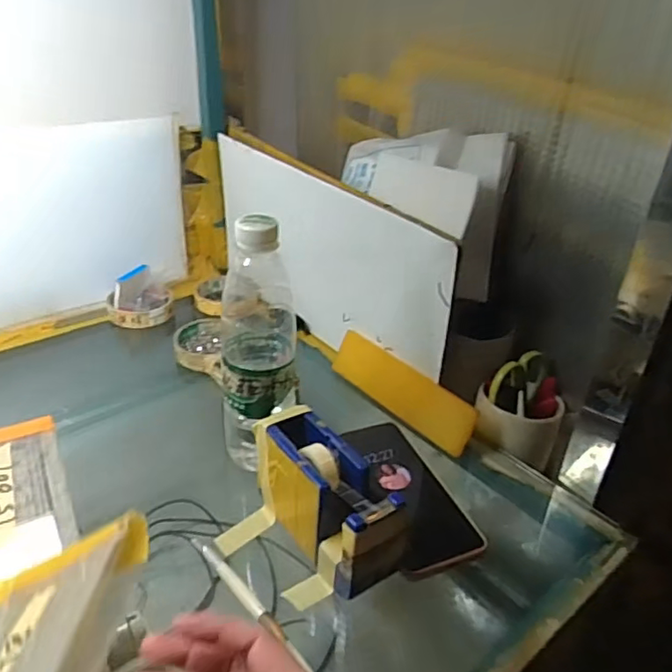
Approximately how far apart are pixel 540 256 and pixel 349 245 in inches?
7.84

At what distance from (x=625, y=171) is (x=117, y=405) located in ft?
2.40

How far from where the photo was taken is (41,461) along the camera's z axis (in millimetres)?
533

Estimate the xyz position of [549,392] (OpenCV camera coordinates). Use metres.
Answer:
(0.216, 0.057, 0.596)

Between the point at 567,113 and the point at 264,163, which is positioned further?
the point at 264,163

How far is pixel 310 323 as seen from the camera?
2.491 feet

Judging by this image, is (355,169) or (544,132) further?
(355,169)

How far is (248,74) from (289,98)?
0.284 ft

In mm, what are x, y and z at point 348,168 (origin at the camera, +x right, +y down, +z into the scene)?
(16, -210, 736)

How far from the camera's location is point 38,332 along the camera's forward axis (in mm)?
749

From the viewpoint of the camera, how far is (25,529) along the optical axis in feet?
1.52

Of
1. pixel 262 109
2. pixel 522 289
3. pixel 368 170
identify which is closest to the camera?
pixel 522 289

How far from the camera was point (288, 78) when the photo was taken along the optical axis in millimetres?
941

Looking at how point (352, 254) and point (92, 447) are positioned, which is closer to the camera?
point (352, 254)

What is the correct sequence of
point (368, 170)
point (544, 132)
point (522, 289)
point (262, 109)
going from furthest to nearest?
point (262, 109) → point (368, 170) → point (522, 289) → point (544, 132)

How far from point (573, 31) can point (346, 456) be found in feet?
1.38

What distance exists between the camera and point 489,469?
1.923ft

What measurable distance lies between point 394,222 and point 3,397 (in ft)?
1.95

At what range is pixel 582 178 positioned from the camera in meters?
0.54

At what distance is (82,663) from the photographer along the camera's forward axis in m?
0.28

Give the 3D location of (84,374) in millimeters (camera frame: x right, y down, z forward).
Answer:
(-368, 56, 858)

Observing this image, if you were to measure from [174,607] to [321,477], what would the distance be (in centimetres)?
30.6

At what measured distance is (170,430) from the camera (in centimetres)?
90.6
